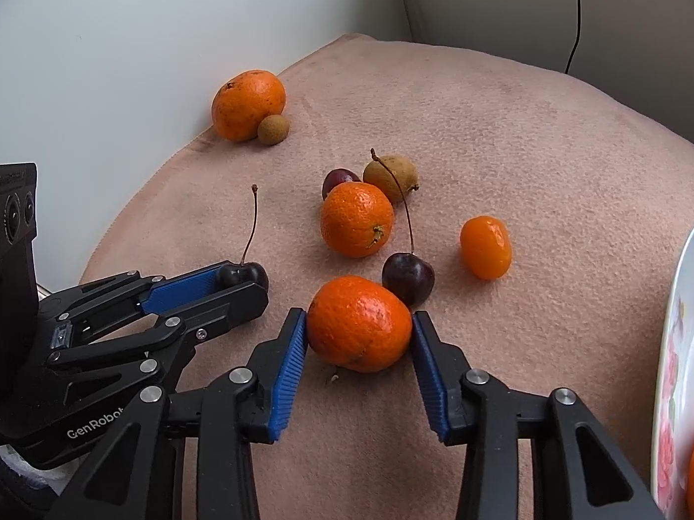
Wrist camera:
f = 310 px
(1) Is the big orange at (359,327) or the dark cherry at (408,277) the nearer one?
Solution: big orange
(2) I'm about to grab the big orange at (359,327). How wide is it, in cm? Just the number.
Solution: 3.8
